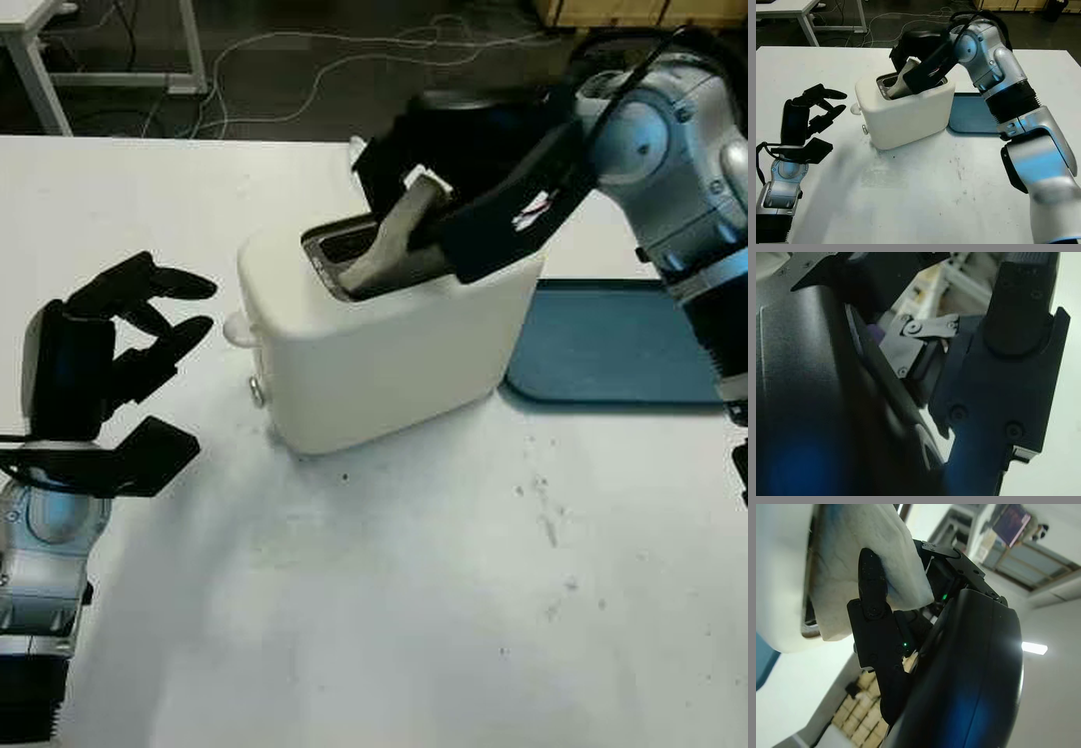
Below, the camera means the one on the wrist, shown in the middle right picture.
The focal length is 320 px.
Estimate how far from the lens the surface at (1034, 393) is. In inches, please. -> roughly 3.1 inches
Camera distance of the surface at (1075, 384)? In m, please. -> roughly 0.292 meters
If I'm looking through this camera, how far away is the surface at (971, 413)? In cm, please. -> roughly 8.0 centimeters
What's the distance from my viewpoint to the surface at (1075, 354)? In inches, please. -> roughly 12.3 inches
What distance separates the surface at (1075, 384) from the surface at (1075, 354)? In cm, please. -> roughly 3.7 centimeters
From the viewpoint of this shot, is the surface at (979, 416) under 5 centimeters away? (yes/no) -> no
